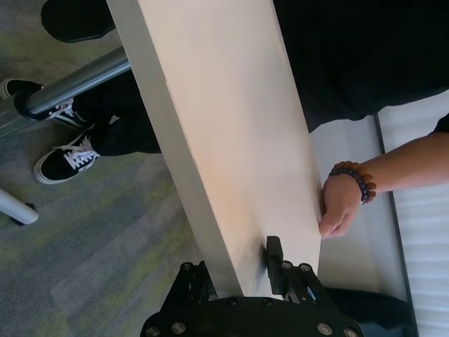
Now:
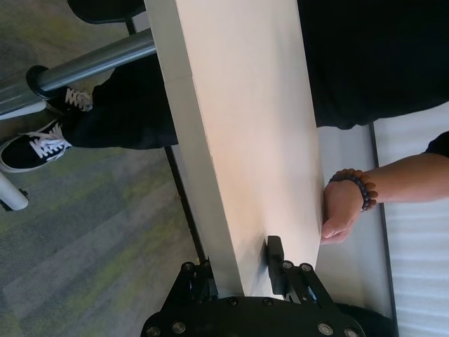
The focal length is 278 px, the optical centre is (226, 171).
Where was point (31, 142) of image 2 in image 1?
[64, 154]
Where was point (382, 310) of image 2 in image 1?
[397, 294]
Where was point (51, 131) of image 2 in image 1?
[81, 144]
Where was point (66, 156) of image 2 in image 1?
[94, 166]
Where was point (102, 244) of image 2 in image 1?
[130, 246]
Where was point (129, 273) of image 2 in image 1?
[156, 272]
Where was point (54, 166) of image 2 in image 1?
[84, 176]
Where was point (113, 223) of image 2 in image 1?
[138, 226]
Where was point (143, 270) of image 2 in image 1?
[168, 269]
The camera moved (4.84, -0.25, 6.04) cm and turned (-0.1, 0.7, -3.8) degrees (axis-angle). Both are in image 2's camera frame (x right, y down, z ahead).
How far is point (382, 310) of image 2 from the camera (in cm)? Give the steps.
Match in image 1: (397, 294)
Lens distortion: small
With the camera's turn undone = (397, 294) rotated by (0.1, -0.7, 3.8) degrees = (384, 303)
Shift in y = 303 − 310 = -7 px, too small to triangulate
Depth by eye ≈ 141.9 cm
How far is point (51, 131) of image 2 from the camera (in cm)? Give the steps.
Match in image 1: (81, 144)
Lens distortion: small
With the camera's turn undone = (81, 144) rotated by (0.1, -0.7, 3.8) degrees = (79, 134)
Shift in x = 79 − 51 = 28 px
Pixels from centre = 79 − 226 = -147 px
Depth = (focal length × move right − pixels from centre × move ahead) ÷ shift = (278 × 4.84 − (-147) × 6.04) ÷ 28 = (1345.52 − (-887.88)) ÷ 28 = 2233.4 ÷ 28 = 79.8 cm
